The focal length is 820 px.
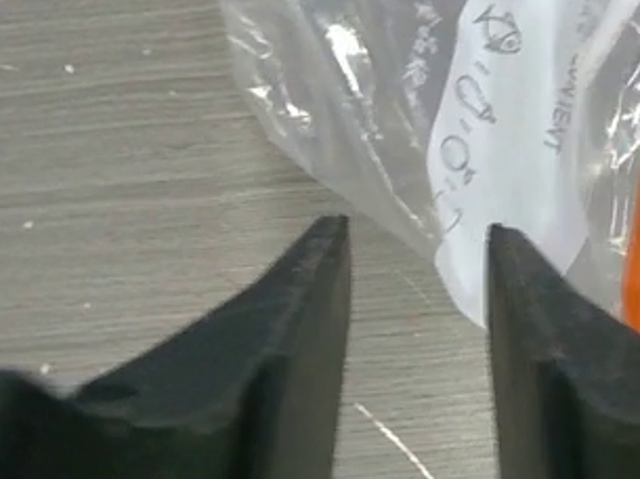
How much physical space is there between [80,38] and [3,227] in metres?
0.093

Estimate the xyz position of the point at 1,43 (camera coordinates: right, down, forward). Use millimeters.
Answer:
(-146, -91, 389)

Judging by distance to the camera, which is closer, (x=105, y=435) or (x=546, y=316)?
(x=105, y=435)

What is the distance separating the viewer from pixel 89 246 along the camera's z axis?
0.390 m

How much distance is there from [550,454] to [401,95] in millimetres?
305

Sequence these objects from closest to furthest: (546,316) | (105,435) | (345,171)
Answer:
(105,435)
(546,316)
(345,171)

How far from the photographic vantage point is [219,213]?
0.381 metres

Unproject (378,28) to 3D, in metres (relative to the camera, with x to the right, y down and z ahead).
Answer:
(0.026, -0.094, 0.359)

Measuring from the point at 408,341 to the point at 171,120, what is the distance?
146mm

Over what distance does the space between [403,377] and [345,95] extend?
0.128m

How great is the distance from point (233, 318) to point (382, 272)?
0.891 ft

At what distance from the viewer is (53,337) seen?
0.394 m

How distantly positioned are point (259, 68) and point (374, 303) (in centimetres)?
11.8

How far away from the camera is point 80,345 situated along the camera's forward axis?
0.393 m

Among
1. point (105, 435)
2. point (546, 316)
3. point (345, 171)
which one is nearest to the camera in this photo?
point (105, 435)

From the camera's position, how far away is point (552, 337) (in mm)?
91

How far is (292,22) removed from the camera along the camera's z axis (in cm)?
37.0

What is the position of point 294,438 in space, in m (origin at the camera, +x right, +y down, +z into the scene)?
(-0.002, 0.020, 0.087)

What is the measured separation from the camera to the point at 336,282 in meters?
0.131

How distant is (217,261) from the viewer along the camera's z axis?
1.254 ft

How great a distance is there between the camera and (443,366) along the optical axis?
1.217ft

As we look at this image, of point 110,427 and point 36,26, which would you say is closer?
point 110,427
